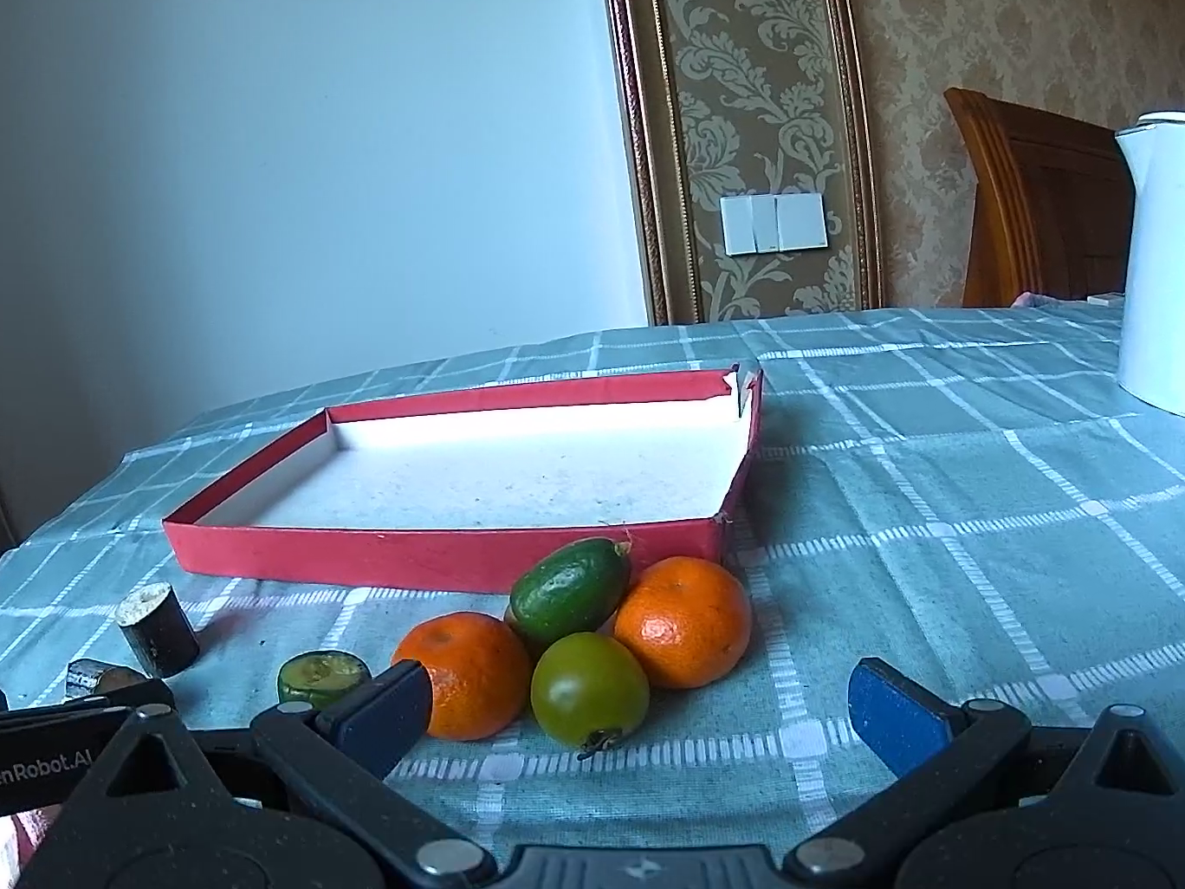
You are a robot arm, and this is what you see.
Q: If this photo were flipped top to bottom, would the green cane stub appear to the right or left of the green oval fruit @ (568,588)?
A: left
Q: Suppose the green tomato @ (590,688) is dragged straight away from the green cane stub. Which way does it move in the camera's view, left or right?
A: right
